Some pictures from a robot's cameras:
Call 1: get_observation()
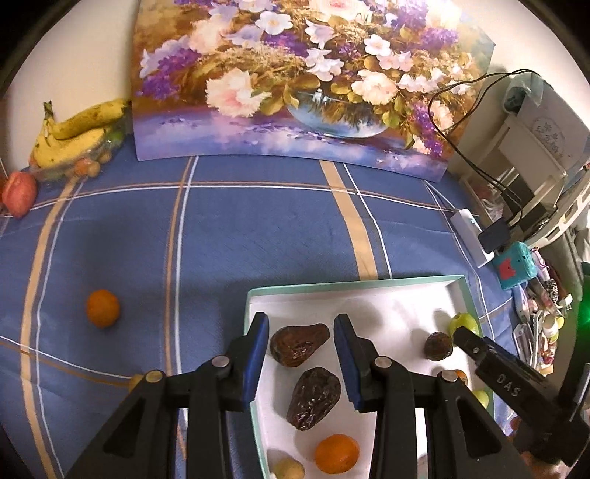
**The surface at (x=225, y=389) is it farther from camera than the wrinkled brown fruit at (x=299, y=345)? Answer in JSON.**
{"estimate": false}

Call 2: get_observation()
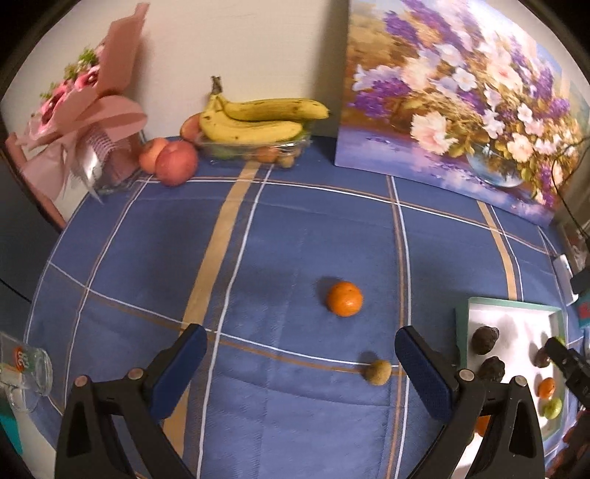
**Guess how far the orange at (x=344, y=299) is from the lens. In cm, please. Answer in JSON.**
{"estimate_cm": 21.0}

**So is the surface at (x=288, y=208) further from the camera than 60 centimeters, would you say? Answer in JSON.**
{"estimate": false}

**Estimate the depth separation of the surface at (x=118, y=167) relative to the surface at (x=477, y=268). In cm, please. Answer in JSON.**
{"estimate_cm": 4.3}

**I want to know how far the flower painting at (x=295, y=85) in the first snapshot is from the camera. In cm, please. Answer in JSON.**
{"estimate_cm": 24.0}

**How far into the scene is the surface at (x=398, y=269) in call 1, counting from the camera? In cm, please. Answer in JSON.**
{"estimate_cm": 26.6}

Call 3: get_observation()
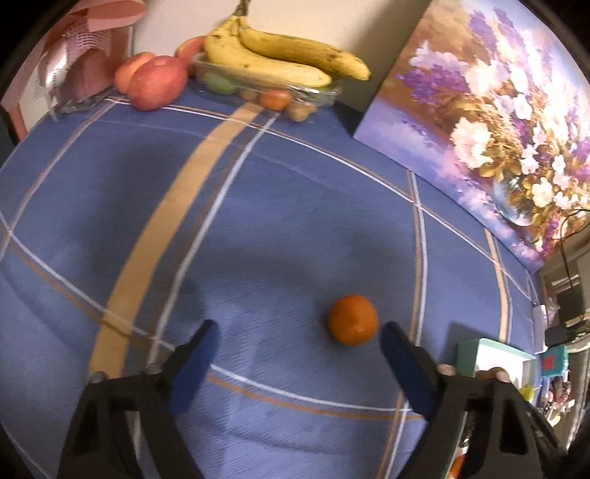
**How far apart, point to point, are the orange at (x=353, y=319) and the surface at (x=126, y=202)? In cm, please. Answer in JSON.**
{"estimate_cm": 19.6}

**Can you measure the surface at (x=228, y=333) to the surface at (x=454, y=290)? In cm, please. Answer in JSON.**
{"estimate_cm": 23.6}

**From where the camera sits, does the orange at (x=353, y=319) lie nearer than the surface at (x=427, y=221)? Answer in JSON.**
{"estimate": true}

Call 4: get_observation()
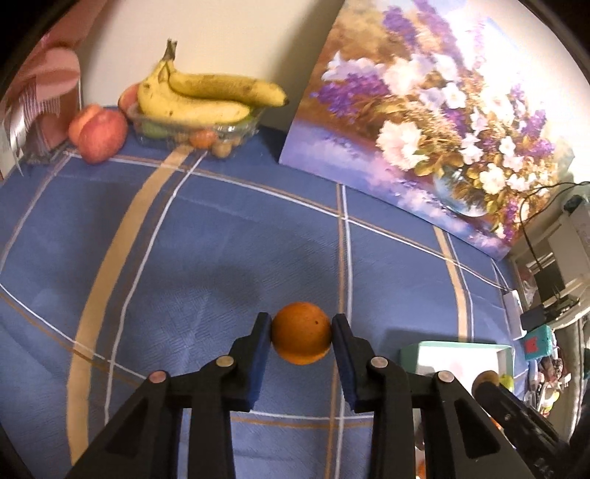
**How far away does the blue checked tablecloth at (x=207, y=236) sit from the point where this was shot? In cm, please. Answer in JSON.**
{"estimate_cm": 20.5}

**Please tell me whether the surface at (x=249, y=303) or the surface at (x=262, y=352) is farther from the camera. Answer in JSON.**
{"estimate": "surface at (x=249, y=303)"}

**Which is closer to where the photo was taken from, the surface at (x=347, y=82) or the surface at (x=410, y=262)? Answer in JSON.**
{"estimate": "surface at (x=347, y=82)"}

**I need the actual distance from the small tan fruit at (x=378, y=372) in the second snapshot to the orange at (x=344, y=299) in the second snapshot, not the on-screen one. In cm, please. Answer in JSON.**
{"estimate_cm": 7.8}

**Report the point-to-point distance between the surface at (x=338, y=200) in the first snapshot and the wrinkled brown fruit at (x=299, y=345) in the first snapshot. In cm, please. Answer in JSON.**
{"estimate_cm": 20.2}

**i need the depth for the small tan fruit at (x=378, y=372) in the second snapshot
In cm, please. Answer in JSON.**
{"estimate_cm": 17.9}

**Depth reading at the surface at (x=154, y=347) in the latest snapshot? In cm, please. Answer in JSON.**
{"estimate_cm": 14.3}

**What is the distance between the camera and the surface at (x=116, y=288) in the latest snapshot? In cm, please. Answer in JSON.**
{"estimate_cm": 15.0}

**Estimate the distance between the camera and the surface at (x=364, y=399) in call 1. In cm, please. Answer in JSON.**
{"estimate_cm": 6.2}

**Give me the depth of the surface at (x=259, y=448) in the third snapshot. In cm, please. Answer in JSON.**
{"estimate_cm": 10.9}

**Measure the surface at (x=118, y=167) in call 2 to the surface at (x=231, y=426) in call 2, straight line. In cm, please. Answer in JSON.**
{"estimate_cm": 44.4}

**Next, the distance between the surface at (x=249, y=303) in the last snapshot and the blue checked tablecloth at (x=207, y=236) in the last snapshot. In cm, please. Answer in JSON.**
{"estimate_cm": 7.7}

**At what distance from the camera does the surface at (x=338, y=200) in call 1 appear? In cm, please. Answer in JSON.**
{"estimate_cm": 29.7}

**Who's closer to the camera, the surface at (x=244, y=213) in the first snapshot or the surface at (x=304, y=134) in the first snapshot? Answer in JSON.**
{"estimate": "surface at (x=244, y=213) in the first snapshot"}

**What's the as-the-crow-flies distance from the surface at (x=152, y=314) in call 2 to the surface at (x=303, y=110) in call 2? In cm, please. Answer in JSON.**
{"estimate_cm": 34.4}

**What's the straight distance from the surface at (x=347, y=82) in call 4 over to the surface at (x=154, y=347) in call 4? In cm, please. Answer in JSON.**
{"estimate_cm": 33.9}

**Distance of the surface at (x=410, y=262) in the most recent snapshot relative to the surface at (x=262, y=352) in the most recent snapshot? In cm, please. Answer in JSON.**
{"estimate_cm": 25.6}

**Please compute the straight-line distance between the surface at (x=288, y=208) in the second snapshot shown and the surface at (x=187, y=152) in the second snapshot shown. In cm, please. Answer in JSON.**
{"estimate_cm": 19.5}

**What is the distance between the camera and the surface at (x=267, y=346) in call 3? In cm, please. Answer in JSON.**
{"estimate_cm": 13.9}

